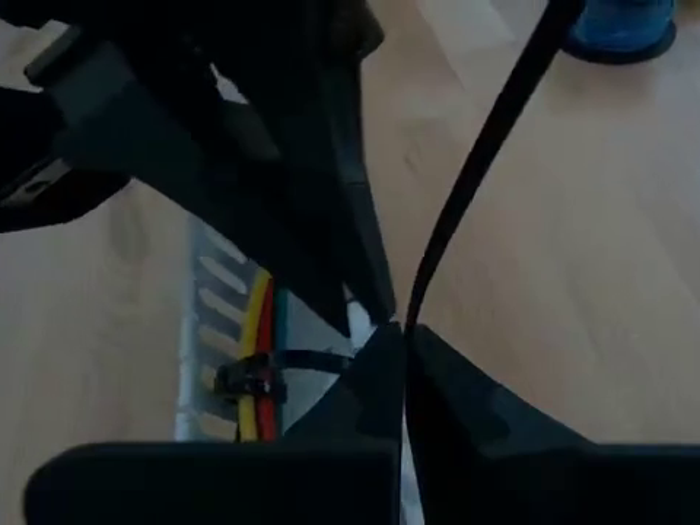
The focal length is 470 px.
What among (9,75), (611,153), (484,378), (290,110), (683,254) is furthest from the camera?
(9,75)

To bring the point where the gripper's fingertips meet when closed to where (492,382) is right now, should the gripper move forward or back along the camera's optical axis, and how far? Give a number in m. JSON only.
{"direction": "back", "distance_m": 0.033}

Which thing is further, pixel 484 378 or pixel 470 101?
pixel 470 101

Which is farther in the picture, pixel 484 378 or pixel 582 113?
pixel 582 113

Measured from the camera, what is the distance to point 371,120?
26.8cm

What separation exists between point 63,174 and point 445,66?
22.8 cm

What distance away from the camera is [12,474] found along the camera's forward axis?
0.177 m

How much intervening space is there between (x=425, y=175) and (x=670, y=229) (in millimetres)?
114

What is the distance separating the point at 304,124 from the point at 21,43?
38.1 cm

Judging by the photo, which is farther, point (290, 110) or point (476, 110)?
point (476, 110)

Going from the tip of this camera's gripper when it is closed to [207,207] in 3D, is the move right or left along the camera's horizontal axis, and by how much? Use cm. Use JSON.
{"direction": "left", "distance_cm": 4.9}

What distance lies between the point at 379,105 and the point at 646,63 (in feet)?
0.557

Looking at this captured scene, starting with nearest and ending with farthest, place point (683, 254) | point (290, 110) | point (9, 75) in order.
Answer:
point (290, 110)
point (683, 254)
point (9, 75)

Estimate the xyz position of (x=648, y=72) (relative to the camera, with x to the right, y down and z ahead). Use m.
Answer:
(0.182, -0.116, 0.281)

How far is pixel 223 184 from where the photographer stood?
115mm

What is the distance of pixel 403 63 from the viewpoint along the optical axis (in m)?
0.295

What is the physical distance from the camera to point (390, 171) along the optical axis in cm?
24.4

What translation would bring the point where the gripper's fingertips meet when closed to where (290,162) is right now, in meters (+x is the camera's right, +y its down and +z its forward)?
(-0.028, -0.043, 0.005)

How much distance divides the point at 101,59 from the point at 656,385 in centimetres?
19.5

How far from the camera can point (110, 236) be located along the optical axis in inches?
9.83

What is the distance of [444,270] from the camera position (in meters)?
0.208

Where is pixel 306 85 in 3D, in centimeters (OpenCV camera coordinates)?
(-1.0, -4.0, 10.6)

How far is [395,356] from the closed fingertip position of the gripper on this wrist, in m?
0.023

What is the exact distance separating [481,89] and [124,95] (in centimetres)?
22.2

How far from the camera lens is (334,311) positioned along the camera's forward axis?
128 mm

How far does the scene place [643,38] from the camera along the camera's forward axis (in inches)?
10.48

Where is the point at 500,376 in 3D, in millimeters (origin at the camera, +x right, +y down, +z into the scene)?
(56, 43, 174)
